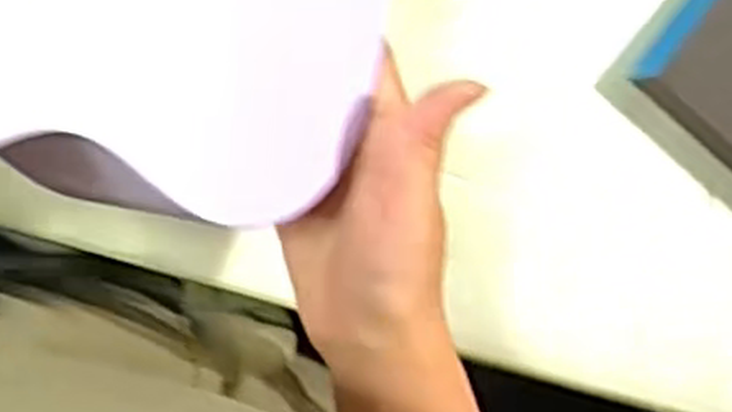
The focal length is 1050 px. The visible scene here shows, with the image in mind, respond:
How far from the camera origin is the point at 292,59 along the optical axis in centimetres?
39.1

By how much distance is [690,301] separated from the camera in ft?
1.842

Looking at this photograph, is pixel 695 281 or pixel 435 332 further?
pixel 695 281

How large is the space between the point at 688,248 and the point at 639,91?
0.282 ft

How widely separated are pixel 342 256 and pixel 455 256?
0.142 metres

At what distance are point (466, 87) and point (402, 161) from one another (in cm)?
3.4

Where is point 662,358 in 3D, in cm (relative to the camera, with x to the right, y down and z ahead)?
(14.7, 7.7, 56.8)

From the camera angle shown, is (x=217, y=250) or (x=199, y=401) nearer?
(x=199, y=401)

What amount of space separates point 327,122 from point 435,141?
0.129 feet

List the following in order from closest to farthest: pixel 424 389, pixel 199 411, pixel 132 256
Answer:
1. pixel 199 411
2. pixel 424 389
3. pixel 132 256

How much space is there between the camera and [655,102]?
52.8 centimetres

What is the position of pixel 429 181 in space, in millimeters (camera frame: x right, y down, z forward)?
(22, -9, 385)

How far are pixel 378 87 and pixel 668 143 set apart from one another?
194 millimetres

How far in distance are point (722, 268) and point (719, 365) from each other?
5.1 cm

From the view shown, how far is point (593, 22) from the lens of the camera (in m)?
0.524

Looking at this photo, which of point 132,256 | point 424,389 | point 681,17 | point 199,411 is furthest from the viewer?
point 681,17

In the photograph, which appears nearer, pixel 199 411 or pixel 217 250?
pixel 199 411

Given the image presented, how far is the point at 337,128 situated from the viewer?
387mm

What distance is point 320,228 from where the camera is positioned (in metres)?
0.418

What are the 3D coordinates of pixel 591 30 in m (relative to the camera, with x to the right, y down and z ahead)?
(0.106, -0.084, 0.525)

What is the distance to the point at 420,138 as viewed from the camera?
0.380m

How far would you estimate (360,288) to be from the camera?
39.2 cm

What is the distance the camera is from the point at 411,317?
388 millimetres
